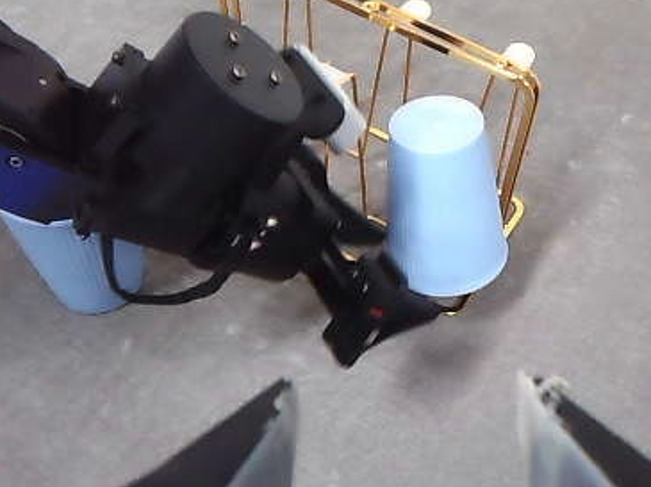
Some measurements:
Question: Which side of the fingers is the rack at (x=377, y=16) on, and how far over in centimetres? Answer in JSON. Use signs: + is left.
Answer: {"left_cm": 2.6}

Question: If I wanted my jaws lined up with the inverted cup at (x=444, y=197), how far would I slide sideways in centimetres? Answer in JSON. Use signs: + is left.
Answer: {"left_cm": -1.2}

Question: How far does the hand need to go straight ahead to be even with the rack at (x=377, y=16) in centimetres? Answer in JSON.
Answer: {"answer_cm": 36.1}

Question: Based on the hand-eye camera, up or down to aim at the rack at (x=377, y=16)? Answer in JSON.
Answer: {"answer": "up"}

